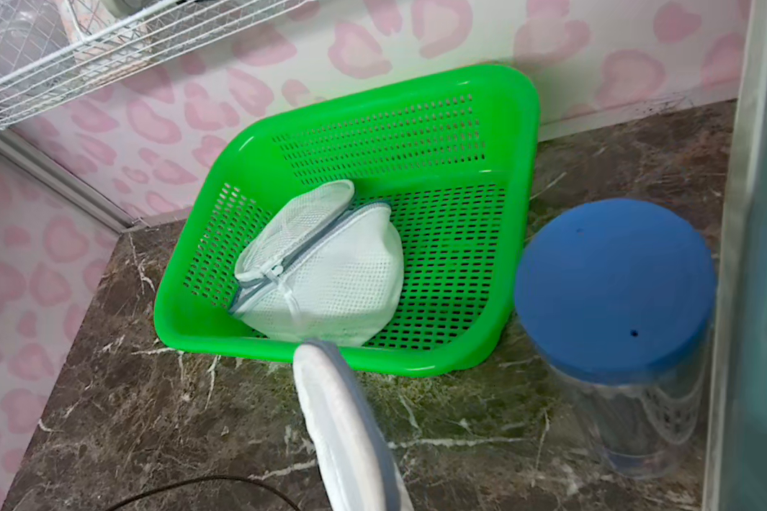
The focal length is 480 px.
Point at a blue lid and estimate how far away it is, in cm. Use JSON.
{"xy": [614, 276], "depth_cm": 17.9}
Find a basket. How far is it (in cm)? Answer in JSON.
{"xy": [431, 141], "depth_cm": 48.9}
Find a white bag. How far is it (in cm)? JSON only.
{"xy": [321, 270], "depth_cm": 47.6}
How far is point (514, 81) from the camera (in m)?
0.397
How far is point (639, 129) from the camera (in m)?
0.433
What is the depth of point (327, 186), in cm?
54.7
